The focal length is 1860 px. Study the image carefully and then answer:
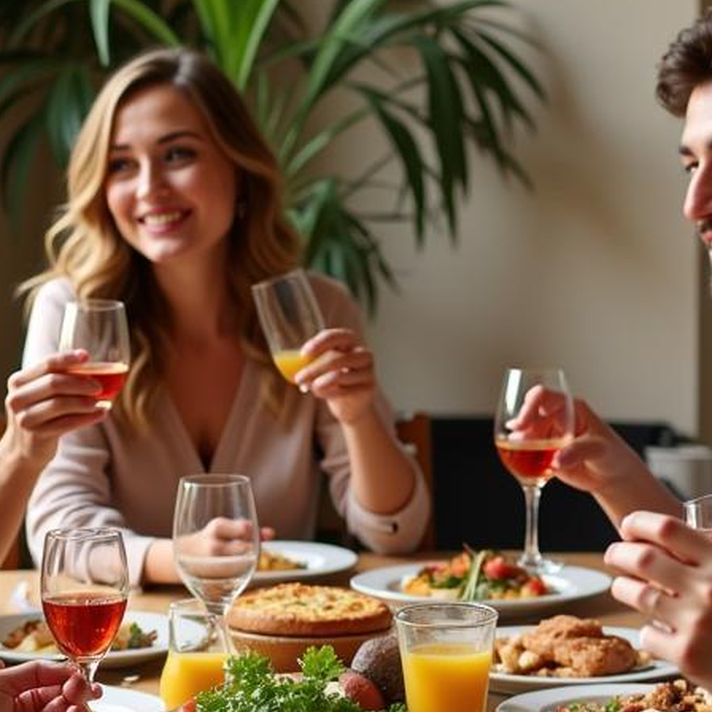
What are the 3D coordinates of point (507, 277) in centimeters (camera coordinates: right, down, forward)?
(41, -21, 502)

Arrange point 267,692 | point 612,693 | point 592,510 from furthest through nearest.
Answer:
1. point 592,510
2. point 612,693
3. point 267,692

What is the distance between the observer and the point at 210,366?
3518 millimetres

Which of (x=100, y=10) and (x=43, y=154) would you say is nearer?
(x=100, y=10)

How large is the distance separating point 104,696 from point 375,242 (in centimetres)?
288

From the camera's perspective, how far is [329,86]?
4631mm

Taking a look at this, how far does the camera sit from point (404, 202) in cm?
500

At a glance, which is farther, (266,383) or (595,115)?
(595,115)

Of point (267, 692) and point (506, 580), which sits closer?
point (267, 692)

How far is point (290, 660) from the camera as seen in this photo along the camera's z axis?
2.23 m

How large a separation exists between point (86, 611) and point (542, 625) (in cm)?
71

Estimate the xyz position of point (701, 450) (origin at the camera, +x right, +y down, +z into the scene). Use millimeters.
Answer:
(818, 224, 4370)

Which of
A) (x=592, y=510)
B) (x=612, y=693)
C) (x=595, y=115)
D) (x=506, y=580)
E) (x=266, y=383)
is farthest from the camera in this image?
(x=595, y=115)

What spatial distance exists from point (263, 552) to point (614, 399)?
2.28 m

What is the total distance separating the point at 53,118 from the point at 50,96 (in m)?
0.08

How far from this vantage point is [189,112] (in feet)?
11.4

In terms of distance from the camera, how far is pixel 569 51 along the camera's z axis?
4.97 meters

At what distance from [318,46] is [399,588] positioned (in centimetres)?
208

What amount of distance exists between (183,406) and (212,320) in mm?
181

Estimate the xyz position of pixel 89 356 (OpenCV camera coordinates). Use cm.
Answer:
(-37, 0, 259)

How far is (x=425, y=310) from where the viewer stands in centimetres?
505

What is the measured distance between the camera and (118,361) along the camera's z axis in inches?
103

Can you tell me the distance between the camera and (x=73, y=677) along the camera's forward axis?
1709 millimetres
